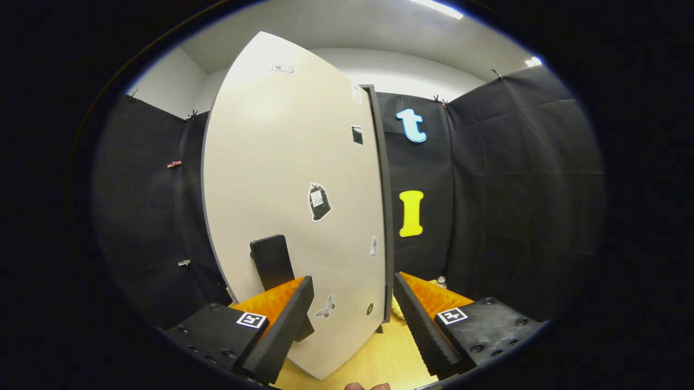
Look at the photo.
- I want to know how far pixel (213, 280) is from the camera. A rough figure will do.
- 29 inches or so.
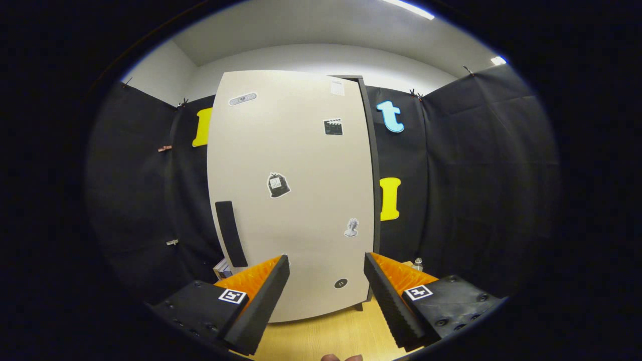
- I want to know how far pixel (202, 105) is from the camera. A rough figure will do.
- 27 inches or so.
